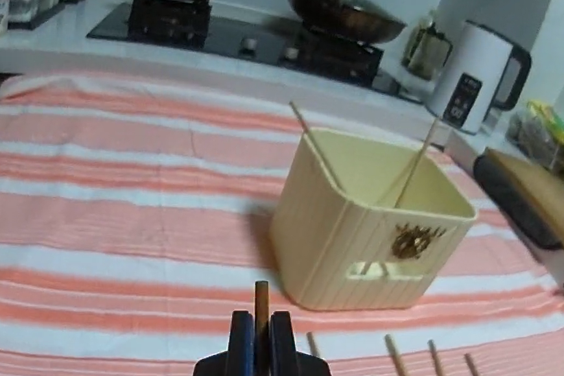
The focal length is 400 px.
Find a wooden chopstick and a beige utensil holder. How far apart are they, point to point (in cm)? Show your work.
Wooden chopstick: pixel (391, 347), depth ≈ 34.7 cm
Beige utensil holder: pixel (349, 250), depth ≈ 31.8 cm
Offset across the image ≈ 10.7 cm
Depth offset = 34.7 - 31.8 = 2.9 cm
Total distance = √(offset across the image² + depth offset²) = √(10.7² + 2.9²) = 11.1 cm
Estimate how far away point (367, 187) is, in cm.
43.6
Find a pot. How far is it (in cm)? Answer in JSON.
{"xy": [338, 10], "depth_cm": 78.6}
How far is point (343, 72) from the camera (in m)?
0.87
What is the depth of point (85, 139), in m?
0.48
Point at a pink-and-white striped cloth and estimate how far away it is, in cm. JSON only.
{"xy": [89, 244], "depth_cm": 35.0}
